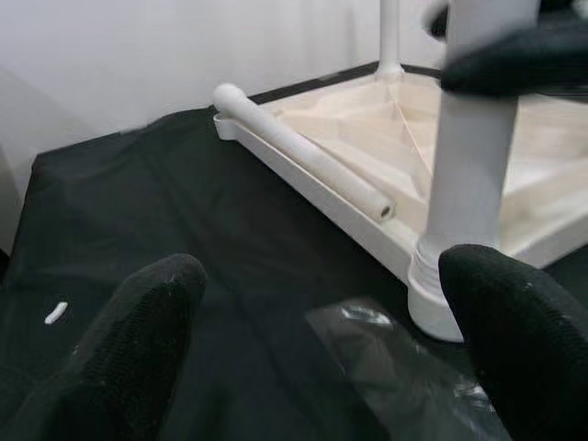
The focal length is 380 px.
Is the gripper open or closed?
Open

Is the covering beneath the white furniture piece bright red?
No, the covering is dark, close to black.

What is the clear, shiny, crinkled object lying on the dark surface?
A transparent plastic bag

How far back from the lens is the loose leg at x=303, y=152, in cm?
35.8

